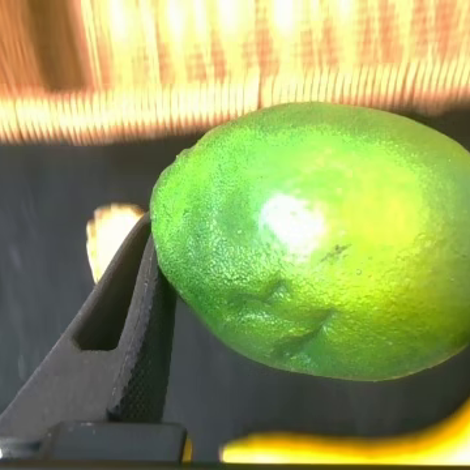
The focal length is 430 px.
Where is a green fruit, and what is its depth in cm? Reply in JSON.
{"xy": [332, 223], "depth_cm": 7.8}
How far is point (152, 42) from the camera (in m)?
0.221
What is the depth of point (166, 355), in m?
0.101
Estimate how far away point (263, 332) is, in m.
0.087
